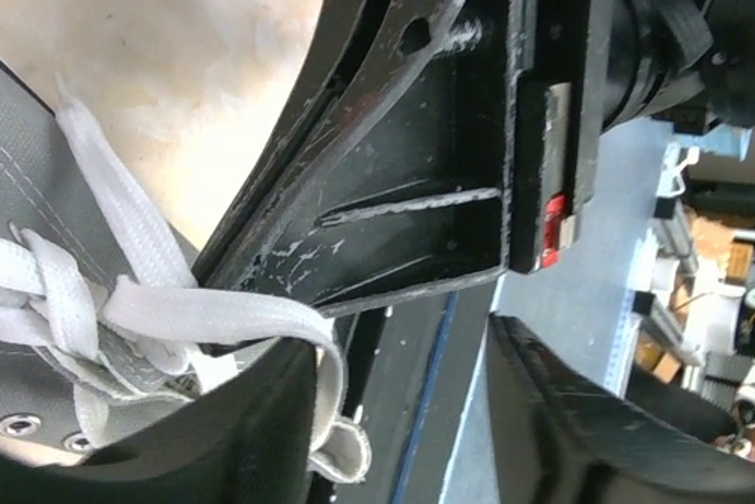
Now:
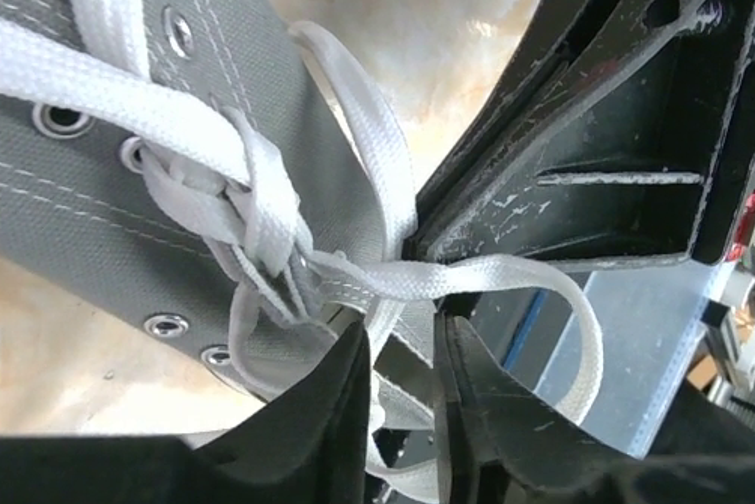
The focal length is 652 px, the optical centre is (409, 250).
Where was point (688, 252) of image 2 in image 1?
[502, 265]
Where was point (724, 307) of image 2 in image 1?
[650, 294]
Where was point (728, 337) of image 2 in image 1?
[663, 322]
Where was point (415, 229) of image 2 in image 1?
moved
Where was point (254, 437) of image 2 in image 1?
on the gripper
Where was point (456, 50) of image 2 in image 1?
hidden
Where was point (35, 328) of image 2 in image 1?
out of view
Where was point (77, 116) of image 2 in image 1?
out of view
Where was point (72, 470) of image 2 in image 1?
on the gripper
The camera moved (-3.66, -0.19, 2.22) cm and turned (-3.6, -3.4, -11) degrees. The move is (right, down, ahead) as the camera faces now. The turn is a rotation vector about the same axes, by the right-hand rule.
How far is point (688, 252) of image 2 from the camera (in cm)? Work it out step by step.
Match in image 1: (502, 265)
Lens distortion: small
Without the rotation = (502, 265) rotated by (3.6, 3.4, 11) degrees = (541, 246)
Shift in x = 541 − 688 = -147 px
Pixels from centre = 541 − 409 = 132 px
Depth = (focal length × move right − pixels from centre × move ahead) / shift = (652 × (-3.66) − 132 × 2.22) / (-147) = (-2386.32 − 293.04) / (-147) = -2679.36 / (-147) = 18.2 cm
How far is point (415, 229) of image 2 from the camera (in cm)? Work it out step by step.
Match in image 1: it moved, so can't triangulate
Estimated depth ≈ 14.6 cm
